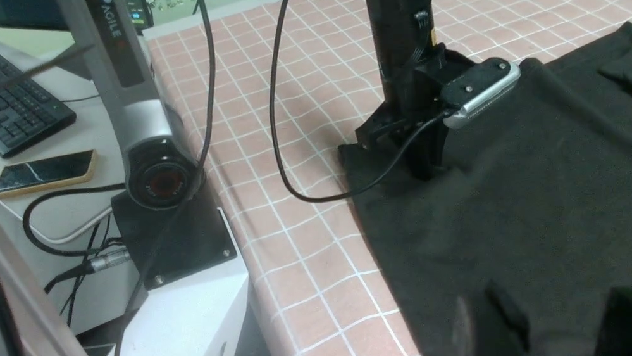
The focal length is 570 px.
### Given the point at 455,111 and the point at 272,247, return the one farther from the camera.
The point at 272,247.

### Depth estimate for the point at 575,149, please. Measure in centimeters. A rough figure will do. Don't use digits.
Sixty-one centimetres.

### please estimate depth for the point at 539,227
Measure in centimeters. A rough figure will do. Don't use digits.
Fifty-four centimetres.

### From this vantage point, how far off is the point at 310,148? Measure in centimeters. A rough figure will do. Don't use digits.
Seventy centimetres.

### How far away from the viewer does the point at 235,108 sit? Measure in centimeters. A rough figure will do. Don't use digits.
Eighty centimetres.

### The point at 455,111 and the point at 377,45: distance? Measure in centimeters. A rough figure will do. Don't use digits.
Ten centimetres.

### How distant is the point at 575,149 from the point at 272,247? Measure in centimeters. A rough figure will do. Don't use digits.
Thirty-four centimetres.

